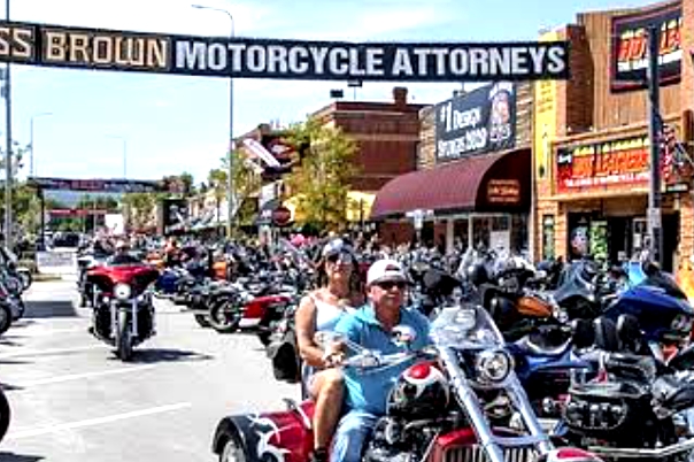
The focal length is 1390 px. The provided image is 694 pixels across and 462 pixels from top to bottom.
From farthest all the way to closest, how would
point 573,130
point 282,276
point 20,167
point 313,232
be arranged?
1. point 20,167
2. point 313,232
3. point 573,130
4. point 282,276

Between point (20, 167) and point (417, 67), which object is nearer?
point (417, 67)

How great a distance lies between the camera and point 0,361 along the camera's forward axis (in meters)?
18.3

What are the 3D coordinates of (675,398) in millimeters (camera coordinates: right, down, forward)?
(2084, 1061, 8656)

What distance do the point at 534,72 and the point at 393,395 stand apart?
77.5 ft

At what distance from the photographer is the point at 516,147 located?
42927 millimetres

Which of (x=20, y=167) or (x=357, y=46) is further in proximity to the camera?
(x=20, y=167)

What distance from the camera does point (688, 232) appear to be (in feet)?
104

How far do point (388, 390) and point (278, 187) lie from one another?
2216 inches

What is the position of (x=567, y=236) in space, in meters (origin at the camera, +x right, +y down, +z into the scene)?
(6.33, 0.14, 39.61)

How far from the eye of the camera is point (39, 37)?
2753 centimetres

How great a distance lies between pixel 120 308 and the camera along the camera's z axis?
60.7ft

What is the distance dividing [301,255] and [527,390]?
15.1 m

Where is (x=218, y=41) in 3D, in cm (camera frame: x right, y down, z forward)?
(-255, -377, 2820)

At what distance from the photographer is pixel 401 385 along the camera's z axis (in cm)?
614

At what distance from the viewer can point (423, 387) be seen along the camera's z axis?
19.8 ft

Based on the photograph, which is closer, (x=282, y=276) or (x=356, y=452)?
(x=356, y=452)

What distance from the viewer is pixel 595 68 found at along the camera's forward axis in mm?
38770

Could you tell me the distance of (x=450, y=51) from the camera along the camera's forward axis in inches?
1136

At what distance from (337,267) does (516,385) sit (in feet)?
7.23

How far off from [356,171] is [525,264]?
171ft

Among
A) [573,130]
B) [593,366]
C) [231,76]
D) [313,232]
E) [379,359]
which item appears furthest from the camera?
[313,232]

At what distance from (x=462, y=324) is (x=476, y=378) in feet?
1.13
